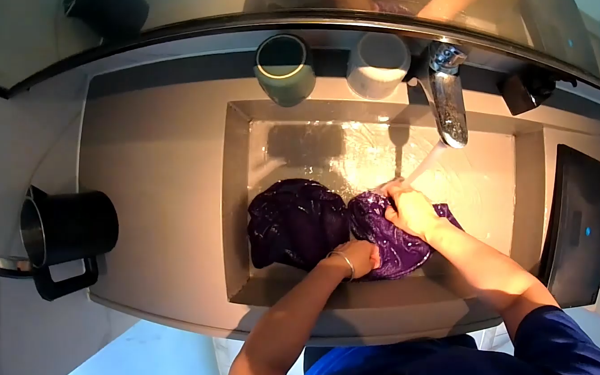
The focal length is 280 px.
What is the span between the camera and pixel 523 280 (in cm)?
26.0

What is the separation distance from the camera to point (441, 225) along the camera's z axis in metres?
0.414

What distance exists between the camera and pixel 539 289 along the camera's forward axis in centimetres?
23.6

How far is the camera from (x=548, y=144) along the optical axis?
14.99 inches

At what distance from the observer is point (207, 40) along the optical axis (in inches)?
14.38

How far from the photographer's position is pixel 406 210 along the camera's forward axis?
0.454 meters

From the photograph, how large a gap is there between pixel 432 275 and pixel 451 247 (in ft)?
0.513

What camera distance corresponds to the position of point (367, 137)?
52.9 cm

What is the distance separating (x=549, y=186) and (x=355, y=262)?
421 millimetres

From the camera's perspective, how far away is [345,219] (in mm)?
530

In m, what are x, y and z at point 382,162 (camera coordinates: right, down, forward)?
(0.162, -0.050, 0.529)

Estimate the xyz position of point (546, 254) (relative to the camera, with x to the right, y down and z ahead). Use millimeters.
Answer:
(476, 144, 369)

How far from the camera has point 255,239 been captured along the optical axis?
536 millimetres

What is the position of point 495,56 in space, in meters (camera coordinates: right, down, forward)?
(0.334, -0.231, 0.350)

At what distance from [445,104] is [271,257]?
1.353ft

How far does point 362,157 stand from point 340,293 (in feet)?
0.867

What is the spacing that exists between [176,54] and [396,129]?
0.440 m
